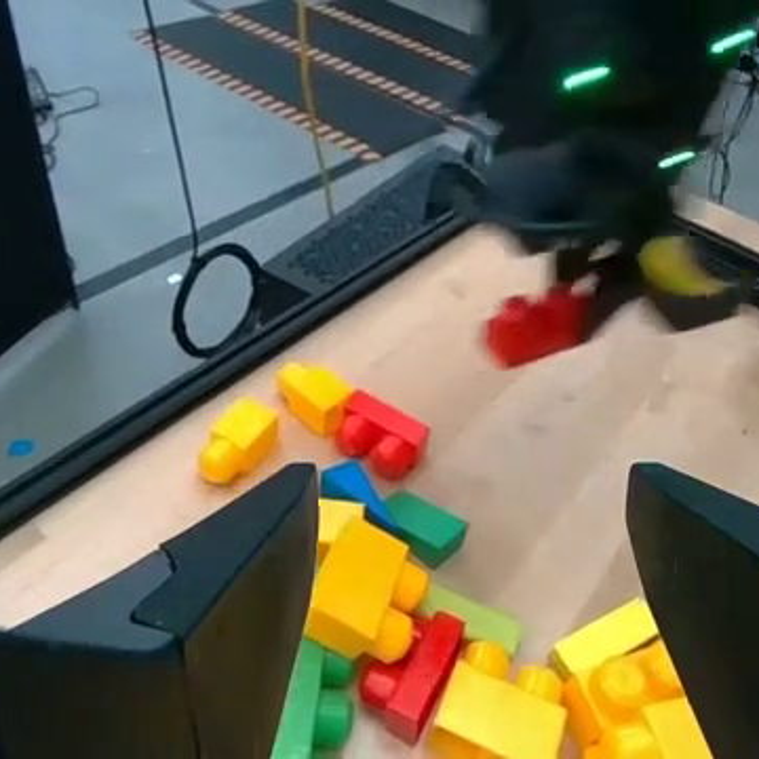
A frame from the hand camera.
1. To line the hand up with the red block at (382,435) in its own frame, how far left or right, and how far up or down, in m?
Aligning the claw with the red block at (382,435) in the tool frame takes 0.030 m to the left and 0.144 m down.
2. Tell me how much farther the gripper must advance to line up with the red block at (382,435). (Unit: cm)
Along where the gripper points, the separation between its tips and the red block at (382,435) is 35.0 cm.
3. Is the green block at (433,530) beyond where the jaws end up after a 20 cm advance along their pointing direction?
yes
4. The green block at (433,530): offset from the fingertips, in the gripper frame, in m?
Measured from the fingertips in gripper coordinates, the green block at (433,530) lies 0.005 m to the right, 0.181 m down and 0.285 m forward.
